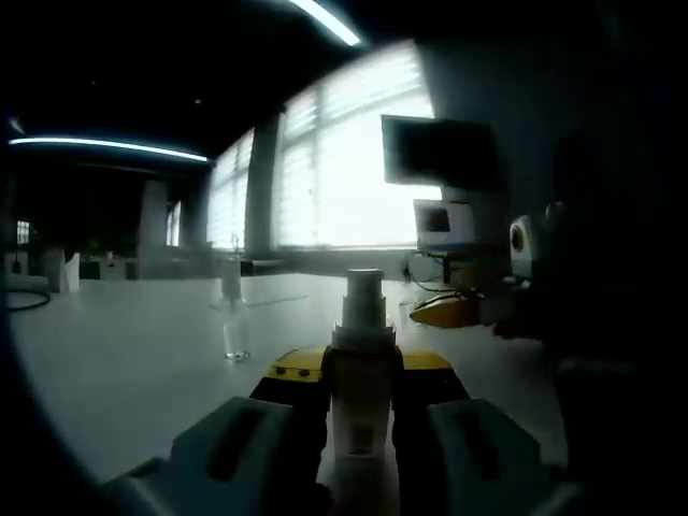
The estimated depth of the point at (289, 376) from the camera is 7.7 centimeters.
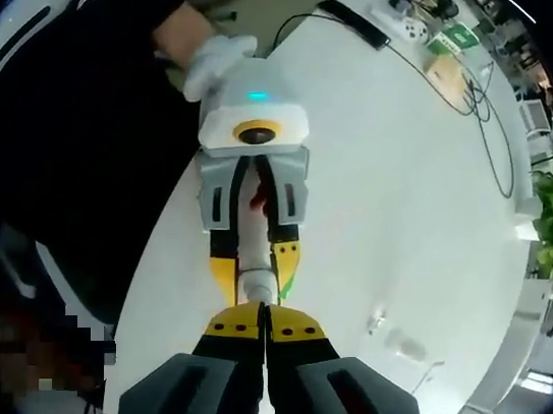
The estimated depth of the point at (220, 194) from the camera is 16.1 centimeters.
